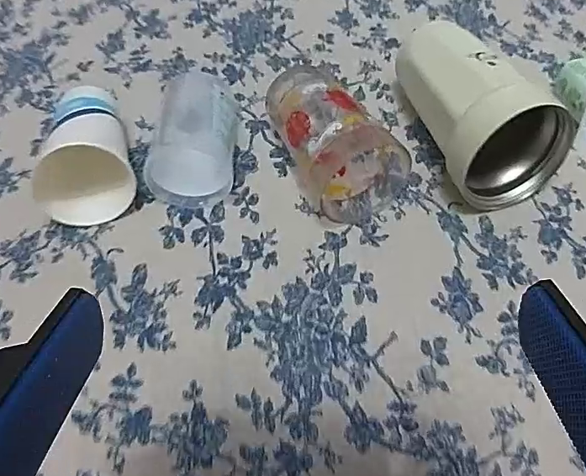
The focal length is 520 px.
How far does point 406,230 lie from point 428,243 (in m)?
0.018

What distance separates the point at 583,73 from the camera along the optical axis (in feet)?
1.215

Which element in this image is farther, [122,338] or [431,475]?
[122,338]

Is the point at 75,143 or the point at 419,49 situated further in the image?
the point at 419,49

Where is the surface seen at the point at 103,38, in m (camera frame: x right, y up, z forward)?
(-0.193, 0.193, 0.465)

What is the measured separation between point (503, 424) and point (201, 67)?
1.201 feet

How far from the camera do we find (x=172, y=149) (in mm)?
319

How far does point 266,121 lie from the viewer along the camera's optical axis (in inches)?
15.78

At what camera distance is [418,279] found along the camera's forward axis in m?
0.320

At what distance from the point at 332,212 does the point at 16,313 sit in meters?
0.221

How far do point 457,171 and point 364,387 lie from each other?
146mm

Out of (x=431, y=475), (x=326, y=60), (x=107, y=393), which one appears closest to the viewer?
(x=431, y=475)

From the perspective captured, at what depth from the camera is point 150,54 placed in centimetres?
44.9

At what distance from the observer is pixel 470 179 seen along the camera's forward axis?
34.3 cm

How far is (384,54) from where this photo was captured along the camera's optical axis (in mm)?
448

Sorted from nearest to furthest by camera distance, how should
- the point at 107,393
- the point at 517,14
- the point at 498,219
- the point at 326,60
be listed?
the point at 107,393
the point at 498,219
the point at 326,60
the point at 517,14

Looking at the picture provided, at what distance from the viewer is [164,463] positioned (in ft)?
0.836

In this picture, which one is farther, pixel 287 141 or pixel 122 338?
pixel 287 141

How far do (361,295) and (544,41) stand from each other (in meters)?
0.363

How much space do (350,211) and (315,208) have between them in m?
0.023

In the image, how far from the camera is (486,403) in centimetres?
27.3

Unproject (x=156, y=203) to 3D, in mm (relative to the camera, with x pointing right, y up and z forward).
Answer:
(-95, 22, 352)

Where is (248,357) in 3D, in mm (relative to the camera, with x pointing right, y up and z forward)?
(-25, -68, 290)
